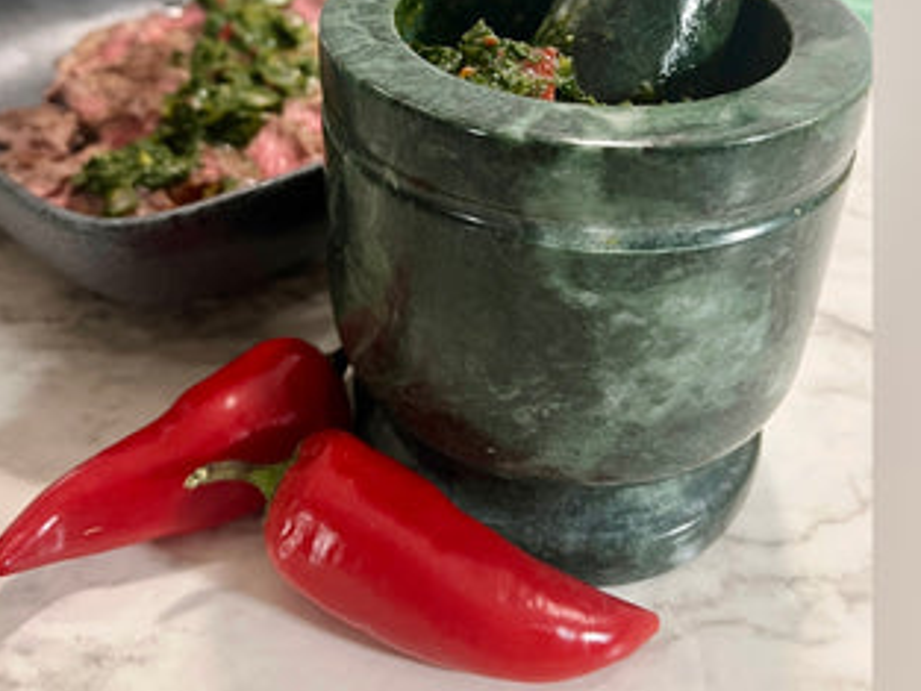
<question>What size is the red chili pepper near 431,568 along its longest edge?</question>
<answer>roughly 101 millimeters</answer>
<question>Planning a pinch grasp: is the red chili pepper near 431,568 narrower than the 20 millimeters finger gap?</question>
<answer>no</answer>
